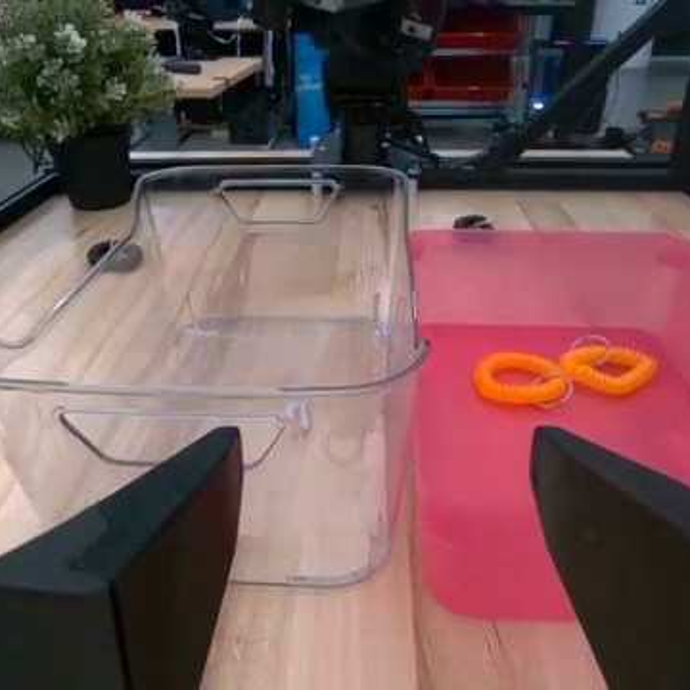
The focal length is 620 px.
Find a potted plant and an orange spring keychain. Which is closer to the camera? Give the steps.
Potted plant: at (75, 83), depth ≈ 58.1 cm
Orange spring keychain: at (549, 391), depth ≈ 36.6 cm
Compare the depths: 36.6 < 58.1
Closer: orange spring keychain
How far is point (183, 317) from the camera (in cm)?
47.0
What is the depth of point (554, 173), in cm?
74.4
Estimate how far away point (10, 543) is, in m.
0.283
